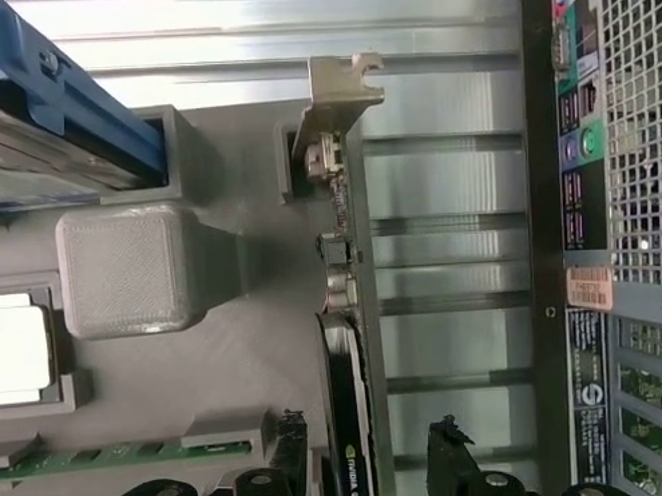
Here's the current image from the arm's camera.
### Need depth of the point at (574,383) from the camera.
Close to 9.6 inches.

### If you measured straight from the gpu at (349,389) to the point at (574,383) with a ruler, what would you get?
It's about 5.1 inches.

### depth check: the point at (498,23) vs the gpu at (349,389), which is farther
That's the point at (498,23).

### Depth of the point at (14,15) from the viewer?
4.6 inches from the camera.

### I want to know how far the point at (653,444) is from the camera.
9.5 inches or so.

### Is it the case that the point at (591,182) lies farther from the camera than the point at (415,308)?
no

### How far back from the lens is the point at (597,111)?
The point at (597,111) sits about 8.3 inches away.

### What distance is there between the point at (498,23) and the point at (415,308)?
approx 5.8 inches

